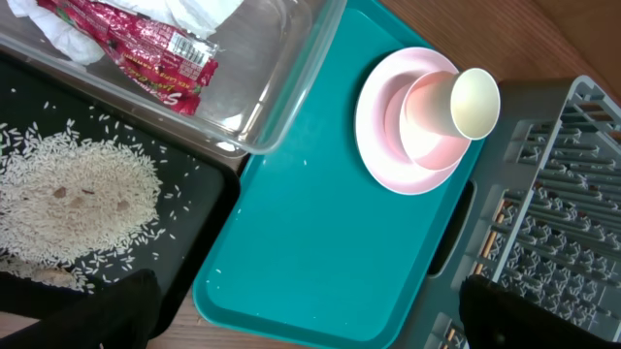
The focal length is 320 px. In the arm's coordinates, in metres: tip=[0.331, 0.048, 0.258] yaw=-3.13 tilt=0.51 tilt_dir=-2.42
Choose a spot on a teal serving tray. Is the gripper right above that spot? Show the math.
Teal serving tray: at (313, 270)
Going straight down, the gripper lands at: (213, 176)
Gap right in the picture ≈ 0.120 m
Gap up in the picture ≈ -0.126 m
Picture right, in the arm's axes = (cos(yaw), sin(yaw)) = (cos(-3.13), sin(-3.13)) = (-1.000, -0.012)
Picture up, in the arm's axes = (-sin(yaw), cos(yaw)) = (0.012, -1.000)
Move = gap right × picture right + gap up × picture up = 0.120 × (-1.000, -0.012) + (-0.126) × (0.012, -1.000) = (-0.122, 0.125) m
New position = tip + move = (0.331, 0.048) + (-0.122, 0.125) = (0.209, 0.173) m
Length of the move = √((-0.122)² + 0.125²) = 0.175 m
Lined up (within 0.02 m)? 0.175 ≥ 0.02, so no
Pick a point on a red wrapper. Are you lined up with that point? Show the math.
Red wrapper: at (160, 57)
Going straight down, the gripper lands at: (213, 176)
Gap right in the picture ≈ -0.045 m
Gap up in the picture ≈ 0.107 m
Picture right, in the arm's axes = (cos(yaw), sin(yaw)) = (cos(-3.13), sin(-3.13)) = (-1.000, -0.012)
Picture up, in the arm's axes = (-sin(yaw), cos(yaw)) = (0.012, -1.000)
Move = gap right × picture right + gap up × picture up = -0.045 × (-1.000, -0.012) + 0.107 × (0.012, -1.000) = (0.046, -0.106) m
New position = tip + move = (0.331, 0.048) + (0.046, -0.106) = (0.377, -0.058) m
Length of the move = √(0.046² + (-0.106)²) = 0.116 m
Lined up (within 0.02 m)? 0.116 ≥ 0.02, so no
